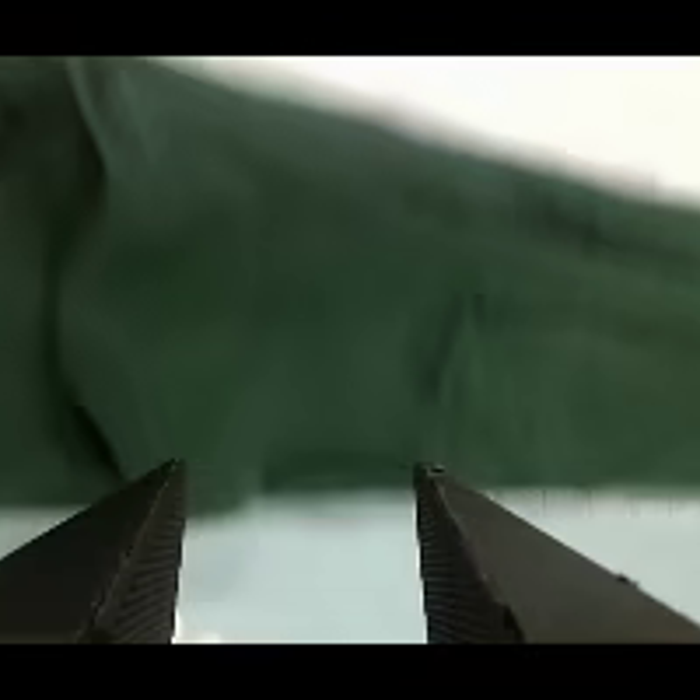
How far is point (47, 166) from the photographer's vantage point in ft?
0.953

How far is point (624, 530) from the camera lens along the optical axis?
462mm

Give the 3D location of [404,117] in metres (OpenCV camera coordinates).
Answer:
(0.024, -0.105, 0.382)

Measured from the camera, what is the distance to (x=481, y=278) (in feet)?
1.331

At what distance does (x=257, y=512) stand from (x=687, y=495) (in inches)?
11.20

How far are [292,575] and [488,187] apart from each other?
0.673 feet

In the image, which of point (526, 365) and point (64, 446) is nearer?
point (64, 446)

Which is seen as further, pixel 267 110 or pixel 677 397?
pixel 677 397

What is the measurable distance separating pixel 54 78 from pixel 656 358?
0.348 m

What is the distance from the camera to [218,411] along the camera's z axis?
325mm

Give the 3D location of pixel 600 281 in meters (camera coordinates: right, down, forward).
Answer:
(0.133, -0.036, 0.455)

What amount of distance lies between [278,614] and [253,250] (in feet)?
0.481

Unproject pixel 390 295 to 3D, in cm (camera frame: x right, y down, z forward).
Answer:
(1.8, -2.4, 37.4)

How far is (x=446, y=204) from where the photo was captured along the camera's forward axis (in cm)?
39.5

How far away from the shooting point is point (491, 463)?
407 mm

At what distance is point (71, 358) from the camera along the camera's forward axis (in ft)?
0.960

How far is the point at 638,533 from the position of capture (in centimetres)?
46.9

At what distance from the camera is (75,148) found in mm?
296

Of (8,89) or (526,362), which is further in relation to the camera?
(526,362)

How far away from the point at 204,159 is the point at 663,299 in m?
0.287

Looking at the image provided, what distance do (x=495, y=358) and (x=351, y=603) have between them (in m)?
0.136
